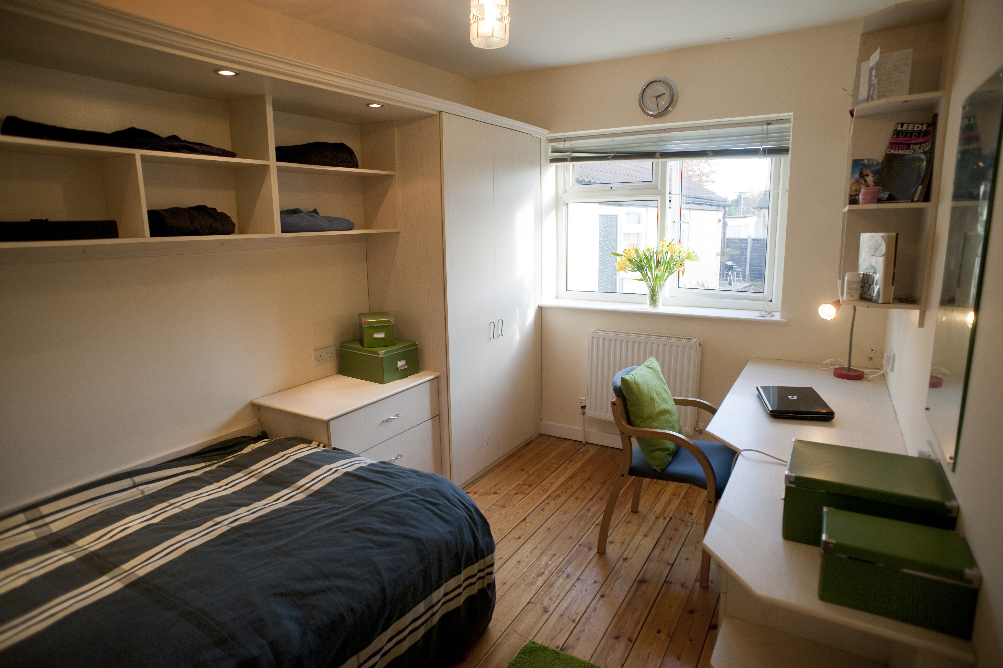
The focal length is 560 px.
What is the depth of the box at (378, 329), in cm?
308.7
